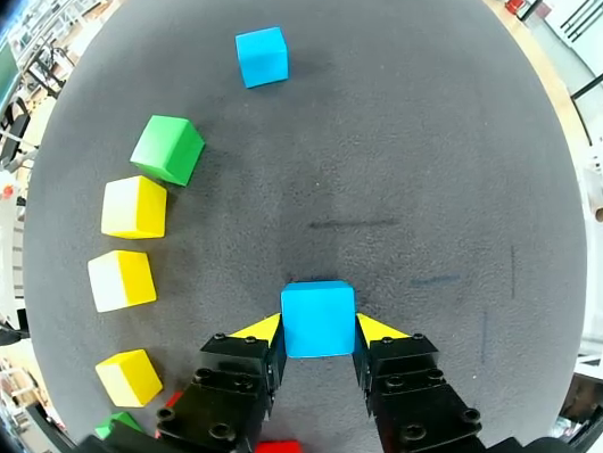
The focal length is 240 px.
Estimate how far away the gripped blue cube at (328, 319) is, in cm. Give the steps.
True span ~ 2.9 cm
Edges: (283, 319), (354, 319)
Apparent span = 354 - 283 = 71 px
Depth = focal length * true span / apparent span = 240 * 2.9 / 71 = 9.8 cm
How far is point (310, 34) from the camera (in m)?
0.151
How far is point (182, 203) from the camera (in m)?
0.125
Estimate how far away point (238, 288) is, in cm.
12.2
